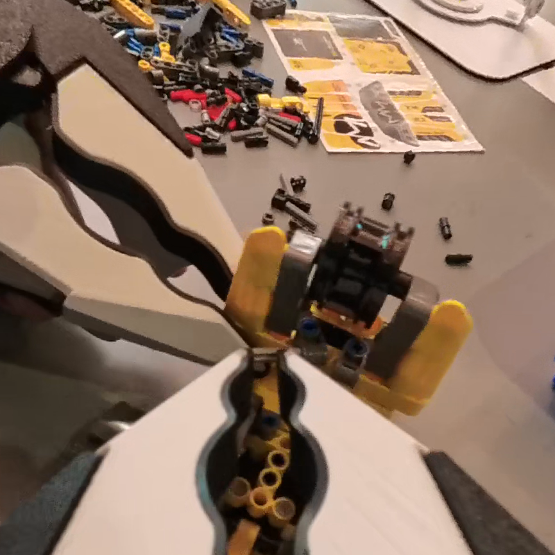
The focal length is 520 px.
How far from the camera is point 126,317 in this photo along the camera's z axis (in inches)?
6.02

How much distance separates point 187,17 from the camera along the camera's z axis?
466 millimetres

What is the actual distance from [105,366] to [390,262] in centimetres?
15.1

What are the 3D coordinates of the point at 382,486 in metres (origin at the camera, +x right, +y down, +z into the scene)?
(0.018, 0.036, 0.083)

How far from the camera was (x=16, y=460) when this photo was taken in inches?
7.65

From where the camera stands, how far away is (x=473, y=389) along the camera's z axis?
10.43 inches

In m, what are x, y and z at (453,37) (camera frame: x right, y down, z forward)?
(0.158, -0.200, 0.540)

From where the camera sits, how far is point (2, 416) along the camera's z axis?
20.7cm

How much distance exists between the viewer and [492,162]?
0.42 meters

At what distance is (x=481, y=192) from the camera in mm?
390

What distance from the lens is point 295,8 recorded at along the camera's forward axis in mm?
522

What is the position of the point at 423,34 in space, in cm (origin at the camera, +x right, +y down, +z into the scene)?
(12.8, -19.9, 53.0)

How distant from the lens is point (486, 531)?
7.3cm
